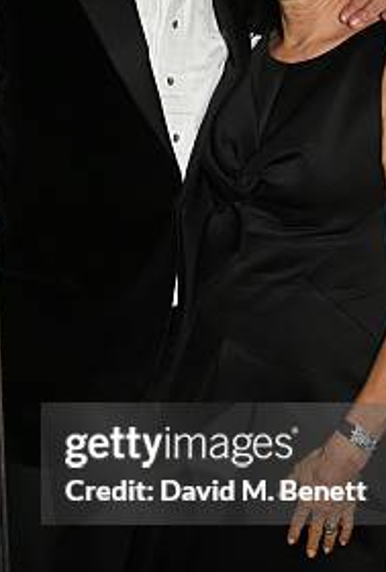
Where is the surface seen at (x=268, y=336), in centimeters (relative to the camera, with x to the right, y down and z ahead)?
(12, 8, 186)

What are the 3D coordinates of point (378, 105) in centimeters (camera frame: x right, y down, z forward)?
(27, -27, 175)

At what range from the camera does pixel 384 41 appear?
1782 millimetres

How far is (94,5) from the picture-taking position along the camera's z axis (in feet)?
6.02

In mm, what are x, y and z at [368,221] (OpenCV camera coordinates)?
(265, -98, 1804)

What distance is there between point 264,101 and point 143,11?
25 cm

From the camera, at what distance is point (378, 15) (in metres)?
1.82

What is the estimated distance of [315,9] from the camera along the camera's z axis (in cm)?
186

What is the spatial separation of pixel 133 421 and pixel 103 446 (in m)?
0.07

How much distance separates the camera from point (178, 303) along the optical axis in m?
1.93

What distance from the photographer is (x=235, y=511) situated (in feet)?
6.42

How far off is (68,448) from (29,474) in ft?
0.26

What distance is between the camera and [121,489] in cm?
204

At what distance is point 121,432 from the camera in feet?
6.44

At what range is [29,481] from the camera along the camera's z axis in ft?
6.44

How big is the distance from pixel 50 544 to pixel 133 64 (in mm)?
818

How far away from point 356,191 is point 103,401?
0.53 meters

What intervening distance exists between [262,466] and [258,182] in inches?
18.6
